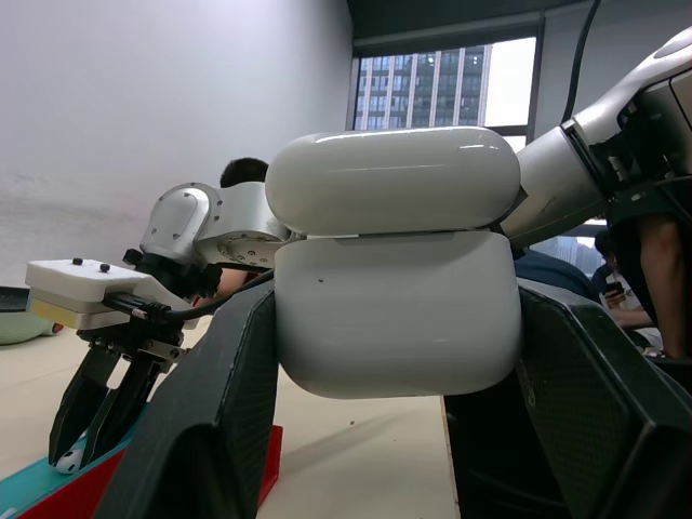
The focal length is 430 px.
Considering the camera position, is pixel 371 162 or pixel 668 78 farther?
pixel 668 78

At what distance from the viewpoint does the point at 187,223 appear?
1.052 feet

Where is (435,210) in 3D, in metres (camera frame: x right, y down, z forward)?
(0.017, -0.010, 0.082)

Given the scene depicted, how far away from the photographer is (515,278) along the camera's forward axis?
8.7 cm

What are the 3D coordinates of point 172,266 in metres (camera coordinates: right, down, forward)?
(-0.127, 0.004, 0.311)

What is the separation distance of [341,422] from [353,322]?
299 mm

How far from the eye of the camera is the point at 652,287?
0.910 metres

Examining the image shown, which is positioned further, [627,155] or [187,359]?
[627,155]

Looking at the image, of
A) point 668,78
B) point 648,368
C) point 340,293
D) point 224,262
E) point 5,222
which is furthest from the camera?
point 5,222

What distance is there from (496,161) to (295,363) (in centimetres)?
5.6

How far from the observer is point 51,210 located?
0.848 metres

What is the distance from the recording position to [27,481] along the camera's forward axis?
0.244 m

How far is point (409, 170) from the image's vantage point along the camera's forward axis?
80 millimetres

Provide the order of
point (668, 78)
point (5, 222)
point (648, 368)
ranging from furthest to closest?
1. point (5, 222)
2. point (668, 78)
3. point (648, 368)

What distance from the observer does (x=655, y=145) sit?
25.1cm

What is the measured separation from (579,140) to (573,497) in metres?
0.264

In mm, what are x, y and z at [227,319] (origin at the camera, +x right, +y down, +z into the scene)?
(-22, 11, 78)

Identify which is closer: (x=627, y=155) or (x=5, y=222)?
(x=627, y=155)

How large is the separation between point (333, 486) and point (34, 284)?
210mm

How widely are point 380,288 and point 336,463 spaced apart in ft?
0.806

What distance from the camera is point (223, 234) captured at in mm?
308

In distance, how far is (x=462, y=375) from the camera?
0.084m

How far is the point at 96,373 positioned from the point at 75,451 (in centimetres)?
4.7
